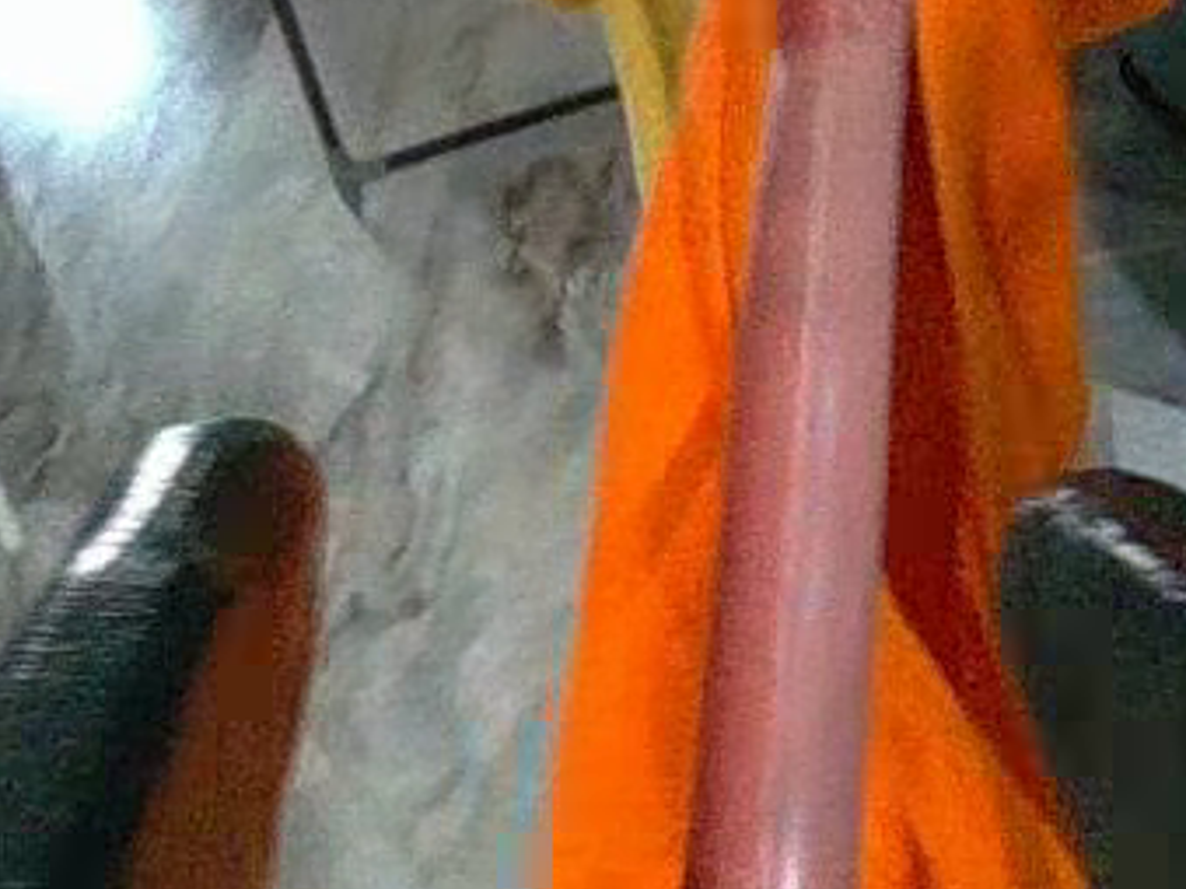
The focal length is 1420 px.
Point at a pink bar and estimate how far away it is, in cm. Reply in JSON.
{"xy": [816, 302], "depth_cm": 10.2}
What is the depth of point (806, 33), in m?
0.113
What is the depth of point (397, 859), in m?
0.967
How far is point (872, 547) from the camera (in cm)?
9.7
